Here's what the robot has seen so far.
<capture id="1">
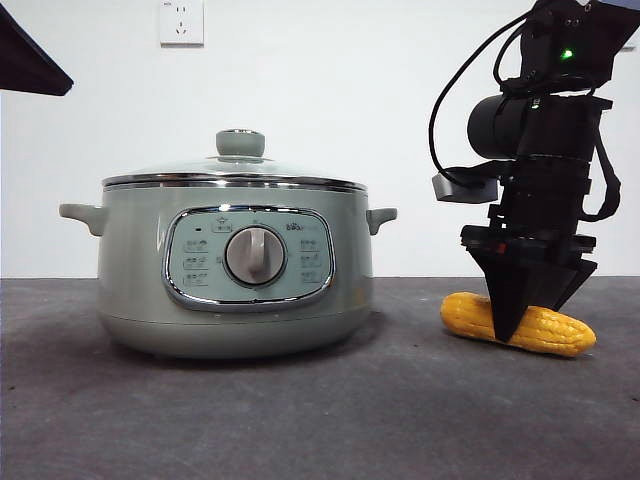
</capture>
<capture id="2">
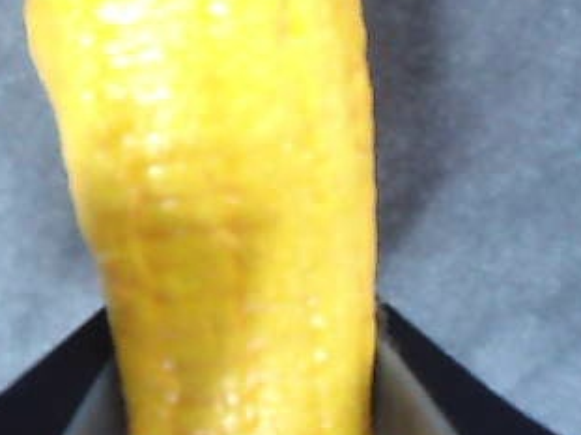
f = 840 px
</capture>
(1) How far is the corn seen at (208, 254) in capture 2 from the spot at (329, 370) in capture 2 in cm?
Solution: 2.2 centimetres.
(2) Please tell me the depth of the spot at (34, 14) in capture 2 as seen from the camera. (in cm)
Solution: 9.7 centimetres.
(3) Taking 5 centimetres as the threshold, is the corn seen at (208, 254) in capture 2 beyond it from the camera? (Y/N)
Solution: Y.
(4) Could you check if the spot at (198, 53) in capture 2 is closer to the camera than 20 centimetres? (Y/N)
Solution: Y.
